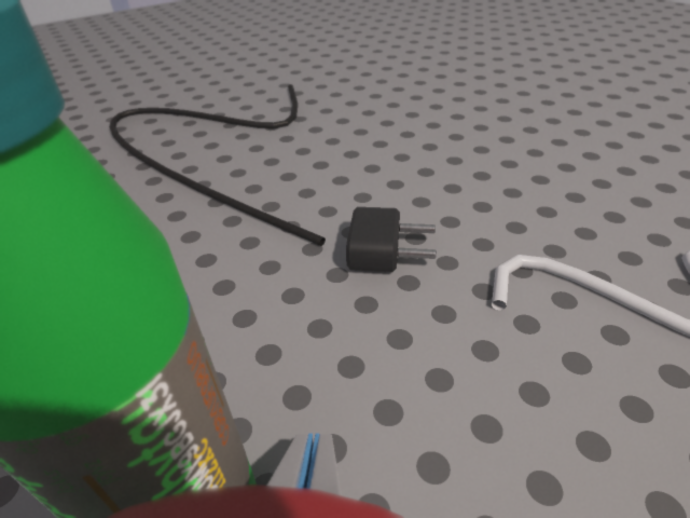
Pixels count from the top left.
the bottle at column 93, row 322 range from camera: 2.6 inches
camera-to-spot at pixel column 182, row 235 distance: 9.7 inches
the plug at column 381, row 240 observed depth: 8.2 inches
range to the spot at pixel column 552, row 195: 10.2 inches
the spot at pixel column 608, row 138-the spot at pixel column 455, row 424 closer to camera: the spot at pixel column 455, row 424
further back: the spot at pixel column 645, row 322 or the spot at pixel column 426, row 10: the spot at pixel column 426, row 10
